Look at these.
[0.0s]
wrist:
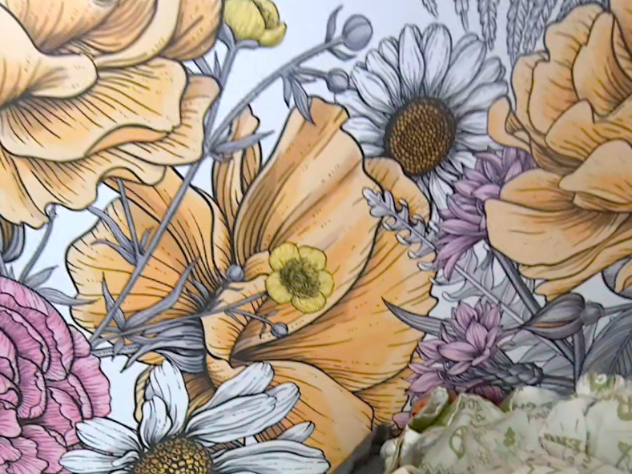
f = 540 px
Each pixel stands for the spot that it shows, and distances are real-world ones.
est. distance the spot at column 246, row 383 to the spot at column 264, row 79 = 252 mm
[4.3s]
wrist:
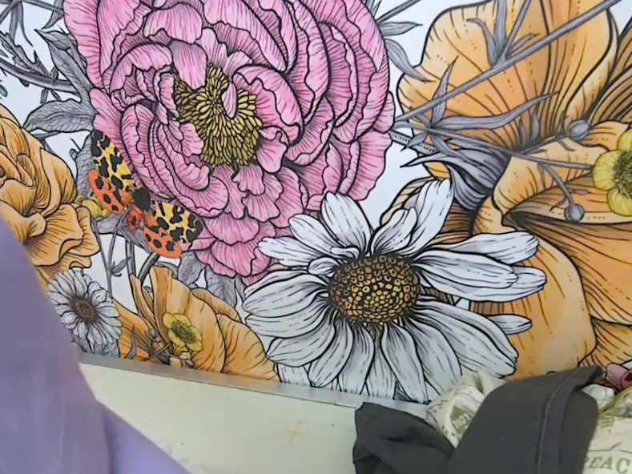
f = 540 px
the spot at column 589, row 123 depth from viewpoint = 450 mm
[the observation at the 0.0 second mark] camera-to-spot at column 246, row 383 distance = 504 mm
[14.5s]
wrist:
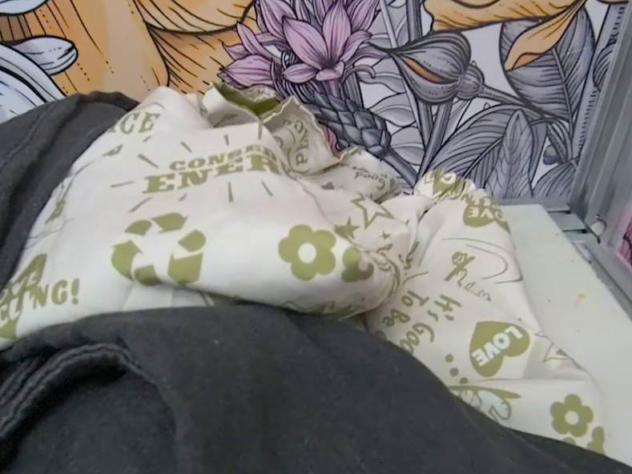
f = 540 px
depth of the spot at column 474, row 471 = 153 mm
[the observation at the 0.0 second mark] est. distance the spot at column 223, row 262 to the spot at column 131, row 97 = 133 mm
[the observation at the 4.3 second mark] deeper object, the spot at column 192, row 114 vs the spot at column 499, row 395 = the spot at column 192, row 114
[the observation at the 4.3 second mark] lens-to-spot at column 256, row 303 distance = 654 mm
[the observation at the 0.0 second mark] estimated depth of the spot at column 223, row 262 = 460 mm
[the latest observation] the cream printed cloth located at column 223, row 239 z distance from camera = 170 mm
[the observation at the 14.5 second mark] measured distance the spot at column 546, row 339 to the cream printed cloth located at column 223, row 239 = 172 mm
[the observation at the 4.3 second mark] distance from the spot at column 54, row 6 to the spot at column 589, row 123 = 513 mm
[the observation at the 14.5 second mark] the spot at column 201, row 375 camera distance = 122 mm
